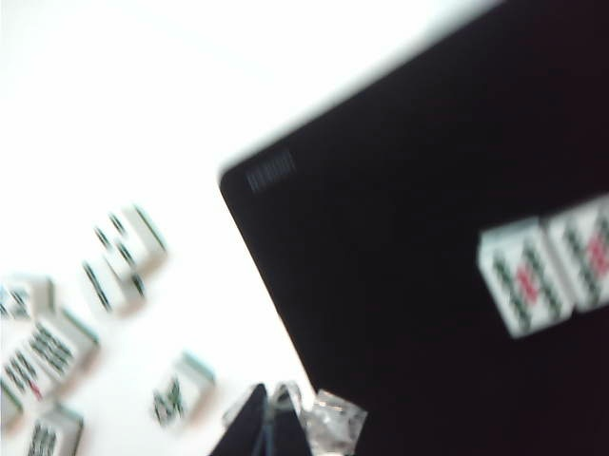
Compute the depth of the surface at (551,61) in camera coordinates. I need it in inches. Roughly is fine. Relative to the camera, the surface at (551,61) sits at a depth of 10 inches.
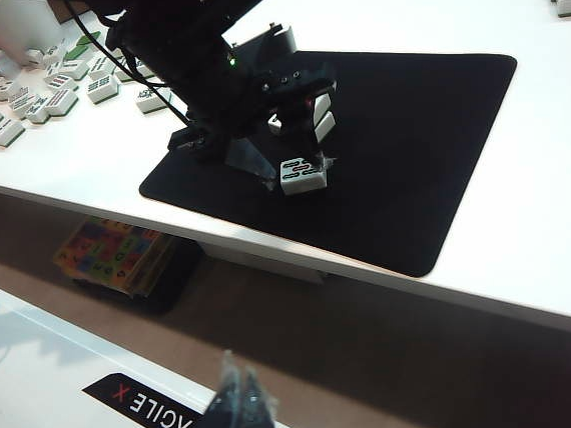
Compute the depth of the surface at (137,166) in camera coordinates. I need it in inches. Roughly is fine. Relative to the camera, the surface at (137,166) sits at a depth of 23 inches.
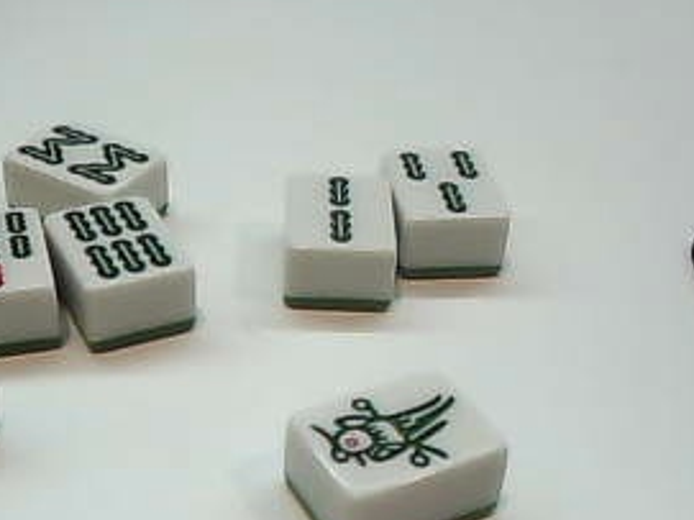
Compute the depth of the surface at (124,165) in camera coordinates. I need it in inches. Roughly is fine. Relative to the camera, the surface at (124,165) sits at a depth of 14 inches.
